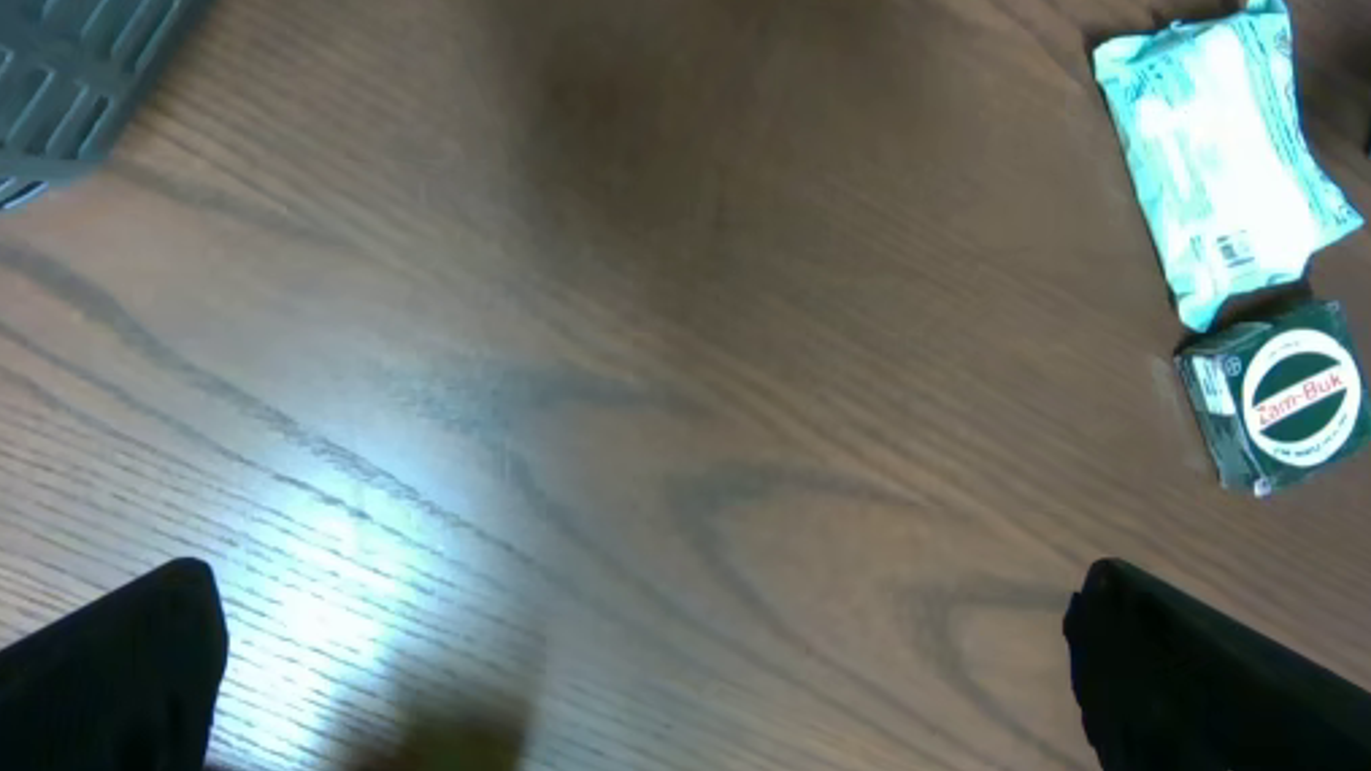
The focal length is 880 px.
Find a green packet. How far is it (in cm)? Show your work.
Position in the image: (1272, 377)
Edge pixels: (1201, 429), (1359, 368)
Apparent size = √((1359 − 1201)² + (429 − 368)²) = 169 px
True size ≈ 7.0 cm
Depth = focal length × true size ÷ apparent size = 880 × 7.0 ÷ 169 = 36.4 cm
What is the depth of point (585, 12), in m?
0.332
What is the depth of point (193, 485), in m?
0.314
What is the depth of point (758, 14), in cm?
34.2
